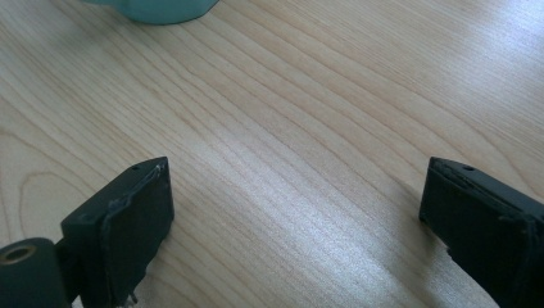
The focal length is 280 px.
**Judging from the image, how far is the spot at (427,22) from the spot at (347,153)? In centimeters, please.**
about 9.4 cm

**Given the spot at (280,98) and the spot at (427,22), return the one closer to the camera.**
the spot at (280,98)

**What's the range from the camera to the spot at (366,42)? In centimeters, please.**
about 14.0 cm

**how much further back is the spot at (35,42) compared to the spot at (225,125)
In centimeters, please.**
about 2.4 cm

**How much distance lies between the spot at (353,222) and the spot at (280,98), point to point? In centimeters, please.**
about 6.1 cm

